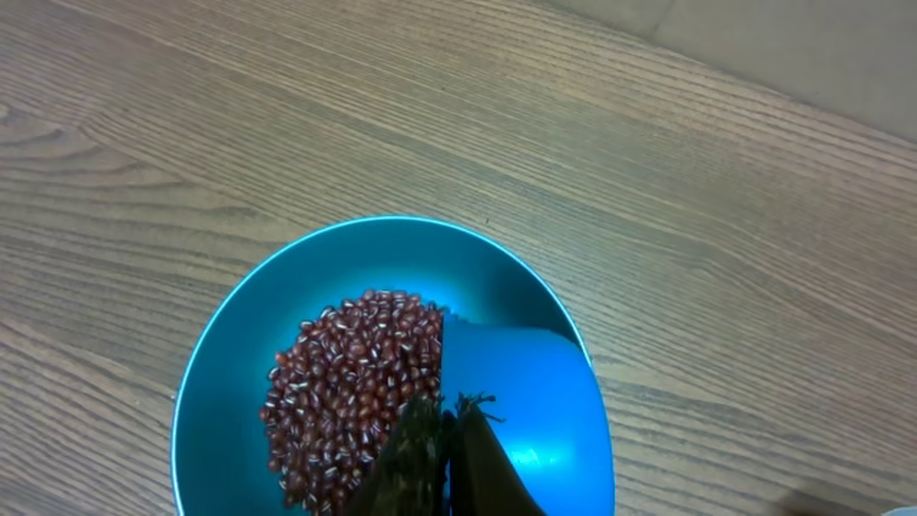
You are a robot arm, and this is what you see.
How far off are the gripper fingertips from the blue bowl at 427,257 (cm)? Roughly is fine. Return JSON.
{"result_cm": 14}
